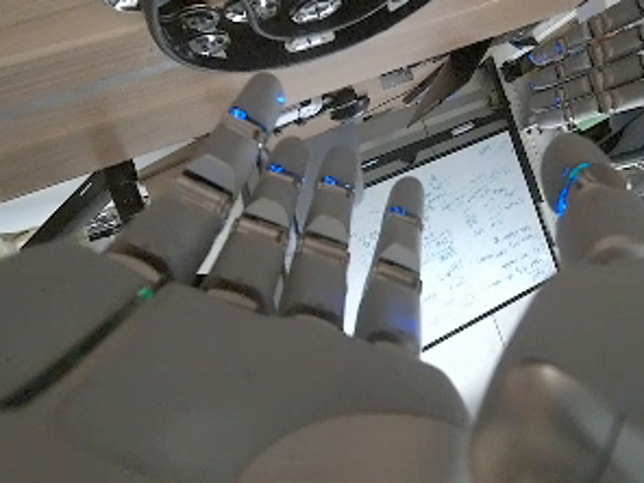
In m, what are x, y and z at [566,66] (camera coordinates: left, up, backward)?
(-0.203, 0.134, -0.362)

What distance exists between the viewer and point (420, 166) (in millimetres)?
2139

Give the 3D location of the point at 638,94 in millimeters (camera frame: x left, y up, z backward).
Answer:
(-242, 103, -327)

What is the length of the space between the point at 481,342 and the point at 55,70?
7.815 ft

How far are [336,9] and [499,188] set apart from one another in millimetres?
2003

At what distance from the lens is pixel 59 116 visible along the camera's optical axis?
18.07 inches

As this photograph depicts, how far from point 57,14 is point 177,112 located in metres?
0.24

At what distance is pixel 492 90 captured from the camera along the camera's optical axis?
7.255 feet

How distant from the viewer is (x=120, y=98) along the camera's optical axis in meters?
0.47

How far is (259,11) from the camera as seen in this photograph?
306 mm

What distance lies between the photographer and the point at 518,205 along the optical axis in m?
2.17

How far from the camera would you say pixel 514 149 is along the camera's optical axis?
7.095ft

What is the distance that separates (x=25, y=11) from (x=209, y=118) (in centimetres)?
32.4

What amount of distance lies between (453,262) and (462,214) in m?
0.21

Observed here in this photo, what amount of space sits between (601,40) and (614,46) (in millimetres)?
12

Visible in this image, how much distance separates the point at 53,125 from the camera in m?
0.47

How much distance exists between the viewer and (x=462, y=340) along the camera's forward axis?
2437 millimetres

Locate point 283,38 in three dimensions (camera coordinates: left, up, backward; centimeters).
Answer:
(2.4, 12.9, -33.0)
